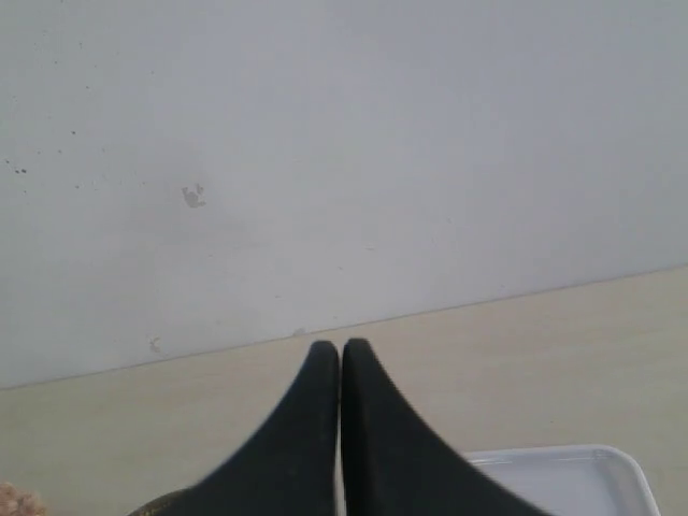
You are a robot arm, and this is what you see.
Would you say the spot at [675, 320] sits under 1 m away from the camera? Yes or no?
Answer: yes
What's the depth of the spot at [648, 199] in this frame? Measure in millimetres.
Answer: Somewhere near 624 mm.
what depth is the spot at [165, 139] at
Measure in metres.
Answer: The camera is 0.631 m from the spot at [165, 139].
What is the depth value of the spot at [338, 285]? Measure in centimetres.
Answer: 70.0 cm or so.
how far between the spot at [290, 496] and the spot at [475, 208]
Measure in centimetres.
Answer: I get 60.9 cm.
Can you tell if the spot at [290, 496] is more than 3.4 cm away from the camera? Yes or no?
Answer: yes
